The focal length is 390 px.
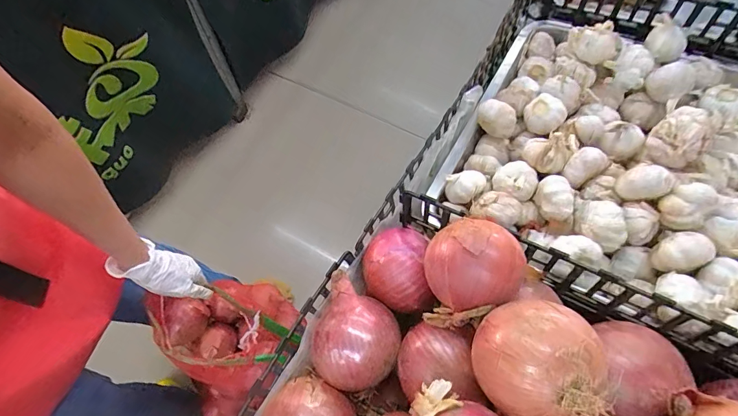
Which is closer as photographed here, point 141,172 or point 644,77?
point 644,77

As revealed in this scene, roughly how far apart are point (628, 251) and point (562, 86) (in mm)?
219

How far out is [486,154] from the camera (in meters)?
0.501

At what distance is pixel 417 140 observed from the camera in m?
1.458

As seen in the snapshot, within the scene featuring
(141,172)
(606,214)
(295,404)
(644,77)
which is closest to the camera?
(295,404)

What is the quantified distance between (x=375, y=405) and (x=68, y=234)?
437 mm

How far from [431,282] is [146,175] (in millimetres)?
1114

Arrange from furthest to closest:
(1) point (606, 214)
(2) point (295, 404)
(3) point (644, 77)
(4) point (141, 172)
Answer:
(4) point (141, 172)
(3) point (644, 77)
(1) point (606, 214)
(2) point (295, 404)

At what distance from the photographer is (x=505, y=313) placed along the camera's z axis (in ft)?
0.984

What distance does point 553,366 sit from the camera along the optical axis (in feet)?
0.869

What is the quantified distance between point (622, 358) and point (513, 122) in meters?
0.281

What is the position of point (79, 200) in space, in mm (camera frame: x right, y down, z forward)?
(-298, -7, 405)

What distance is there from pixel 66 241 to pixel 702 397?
2.197 ft

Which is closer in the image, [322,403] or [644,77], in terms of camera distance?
[322,403]

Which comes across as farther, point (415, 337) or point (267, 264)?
point (267, 264)

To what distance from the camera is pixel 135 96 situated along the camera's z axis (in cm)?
96.9

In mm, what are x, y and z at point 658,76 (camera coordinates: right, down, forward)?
(351, -160, 475)

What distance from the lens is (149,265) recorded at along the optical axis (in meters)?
0.521

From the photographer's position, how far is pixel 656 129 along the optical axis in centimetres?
42.1

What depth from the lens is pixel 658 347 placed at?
0.328 m

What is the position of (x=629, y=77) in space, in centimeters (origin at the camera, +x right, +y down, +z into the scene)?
(32.1, -16.1, 48.2)

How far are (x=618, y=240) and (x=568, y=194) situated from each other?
66 millimetres

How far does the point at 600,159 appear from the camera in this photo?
0.438 meters
